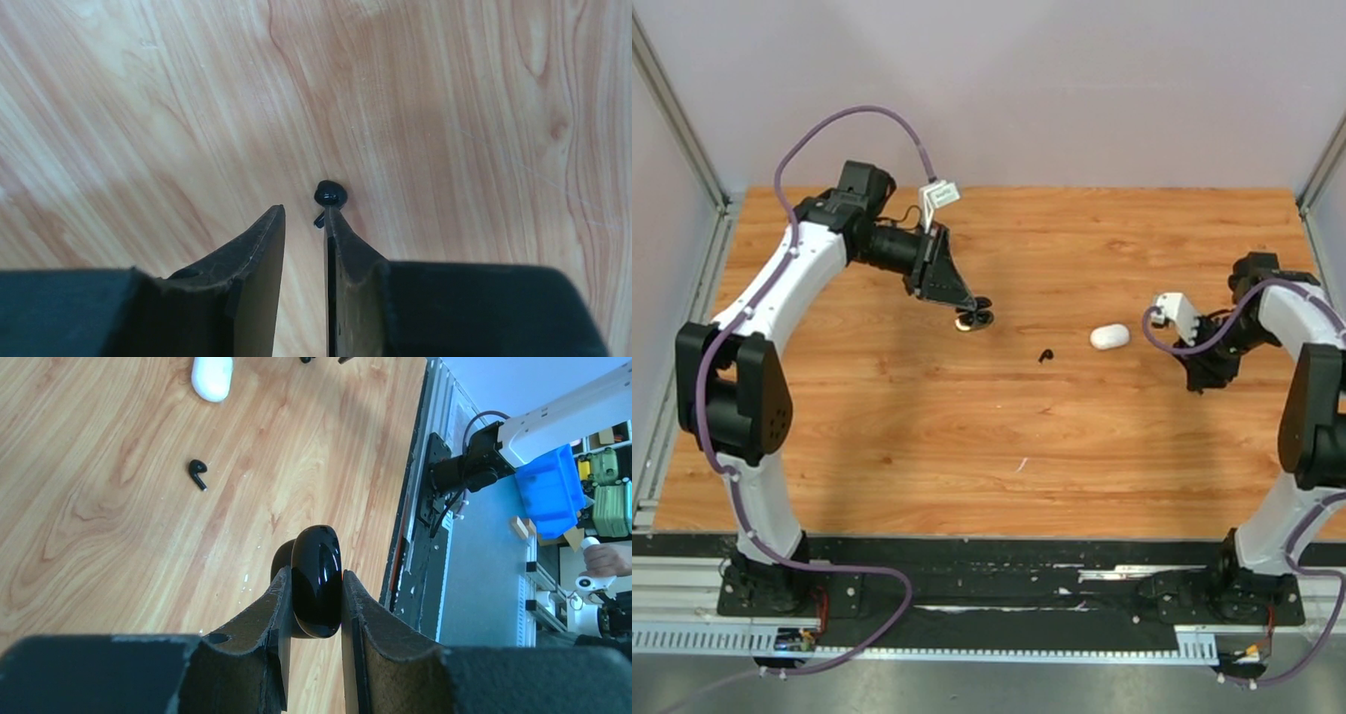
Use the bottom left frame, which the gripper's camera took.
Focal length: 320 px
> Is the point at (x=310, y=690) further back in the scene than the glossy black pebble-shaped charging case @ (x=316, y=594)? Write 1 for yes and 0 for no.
1
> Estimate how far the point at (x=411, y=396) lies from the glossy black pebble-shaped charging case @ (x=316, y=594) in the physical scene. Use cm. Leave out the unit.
60.0
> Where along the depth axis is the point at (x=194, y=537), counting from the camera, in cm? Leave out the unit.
32.1
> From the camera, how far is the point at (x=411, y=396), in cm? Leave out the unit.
62.3
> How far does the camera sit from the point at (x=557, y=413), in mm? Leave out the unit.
426
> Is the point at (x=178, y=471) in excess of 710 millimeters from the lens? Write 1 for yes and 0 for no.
0
